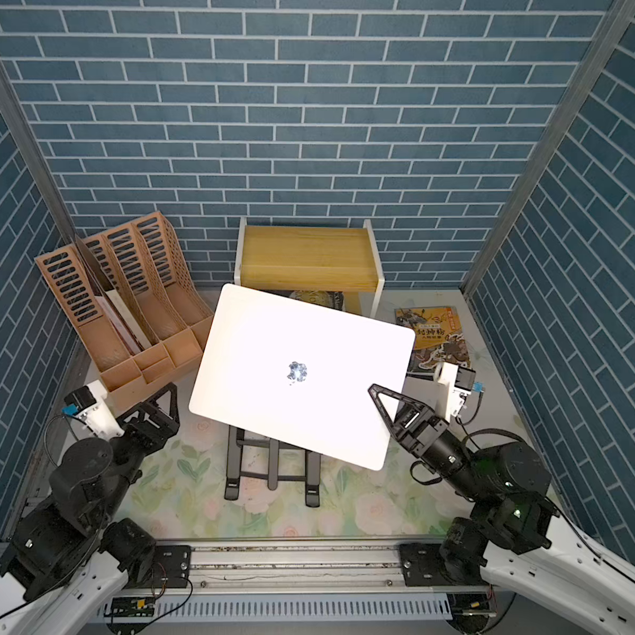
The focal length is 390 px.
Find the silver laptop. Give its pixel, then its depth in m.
(299, 374), 0.589 m
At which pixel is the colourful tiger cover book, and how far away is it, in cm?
(438, 339), 108.3 cm
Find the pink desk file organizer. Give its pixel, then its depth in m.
(137, 308), 1.023 m
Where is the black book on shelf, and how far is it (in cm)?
(324, 297), 97.1 cm
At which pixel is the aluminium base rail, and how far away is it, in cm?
(379, 574), 75.3 cm
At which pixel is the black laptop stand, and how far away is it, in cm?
(237, 440), 85.6 cm
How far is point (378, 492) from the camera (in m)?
0.845
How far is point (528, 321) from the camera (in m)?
0.990
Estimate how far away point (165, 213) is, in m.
1.033
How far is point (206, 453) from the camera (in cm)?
89.9
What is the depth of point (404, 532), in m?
0.795
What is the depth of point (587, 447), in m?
0.813
